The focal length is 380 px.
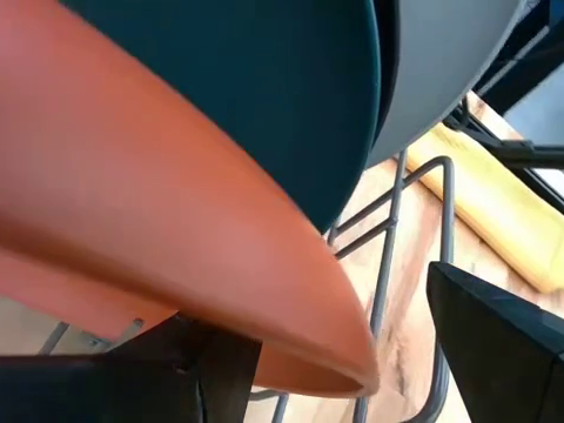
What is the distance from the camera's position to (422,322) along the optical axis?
1.001 ft

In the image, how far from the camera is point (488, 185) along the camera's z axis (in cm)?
40.1

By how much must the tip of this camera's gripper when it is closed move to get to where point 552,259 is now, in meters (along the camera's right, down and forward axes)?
(0.270, 0.031, 0.272)

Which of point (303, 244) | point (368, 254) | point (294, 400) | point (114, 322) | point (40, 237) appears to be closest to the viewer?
point (40, 237)

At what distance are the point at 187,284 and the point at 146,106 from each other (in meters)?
0.026

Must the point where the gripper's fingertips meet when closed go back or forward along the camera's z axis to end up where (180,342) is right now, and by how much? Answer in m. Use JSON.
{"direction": "back", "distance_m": 0.045}

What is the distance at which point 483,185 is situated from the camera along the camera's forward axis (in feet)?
1.310

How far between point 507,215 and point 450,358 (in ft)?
1.194

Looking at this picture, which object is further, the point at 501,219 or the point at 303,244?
the point at 501,219

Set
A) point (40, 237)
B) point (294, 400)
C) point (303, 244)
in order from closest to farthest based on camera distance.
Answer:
1. point (40, 237)
2. point (303, 244)
3. point (294, 400)

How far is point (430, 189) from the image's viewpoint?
0.402 m

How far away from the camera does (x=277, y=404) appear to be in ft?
0.742

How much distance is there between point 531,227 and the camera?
0.391m

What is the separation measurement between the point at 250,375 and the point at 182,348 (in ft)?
0.101

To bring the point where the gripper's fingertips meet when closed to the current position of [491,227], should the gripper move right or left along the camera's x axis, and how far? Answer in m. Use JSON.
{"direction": "right", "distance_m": 0.203}

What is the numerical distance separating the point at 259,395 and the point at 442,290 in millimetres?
168

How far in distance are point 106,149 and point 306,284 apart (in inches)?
1.43

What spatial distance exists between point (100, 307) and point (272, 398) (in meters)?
0.121

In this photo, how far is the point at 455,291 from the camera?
0.086 m

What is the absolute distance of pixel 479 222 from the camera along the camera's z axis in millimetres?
388

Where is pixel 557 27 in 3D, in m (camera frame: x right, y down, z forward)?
(0.638, -0.427, 0.824)

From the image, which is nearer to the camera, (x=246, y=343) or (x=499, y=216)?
(x=246, y=343)

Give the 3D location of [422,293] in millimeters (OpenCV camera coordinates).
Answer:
(123, 71, 322)

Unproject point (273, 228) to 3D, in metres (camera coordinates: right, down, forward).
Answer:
(-0.001, 0.003, 0.063)

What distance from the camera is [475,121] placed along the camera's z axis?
18.99 inches

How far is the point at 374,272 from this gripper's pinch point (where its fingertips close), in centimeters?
21.7

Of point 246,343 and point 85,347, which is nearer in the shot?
point 246,343
